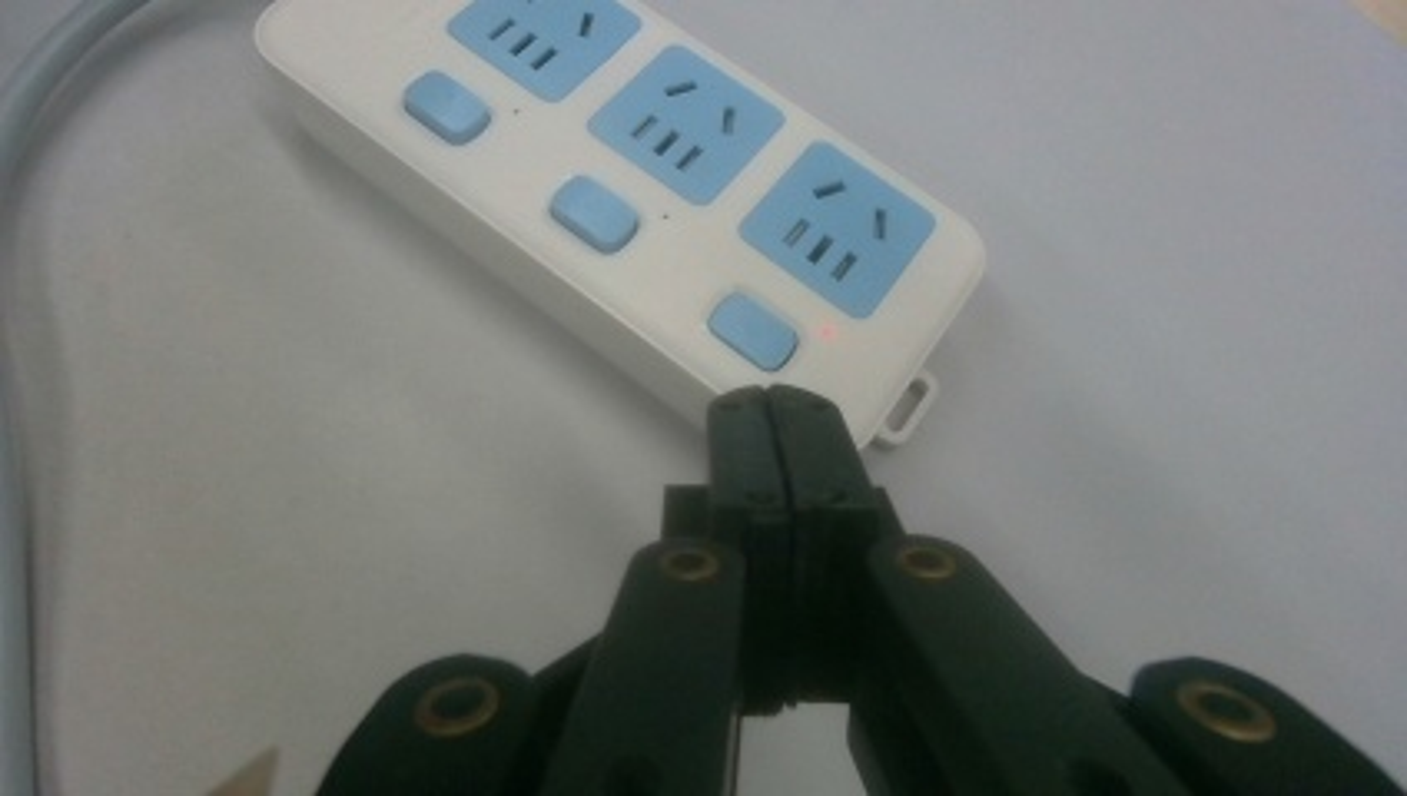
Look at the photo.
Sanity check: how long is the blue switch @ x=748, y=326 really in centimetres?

1.8 centimeters

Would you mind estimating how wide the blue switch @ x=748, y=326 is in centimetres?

1.1 centimeters

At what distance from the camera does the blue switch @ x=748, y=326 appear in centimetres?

14.9 centimeters

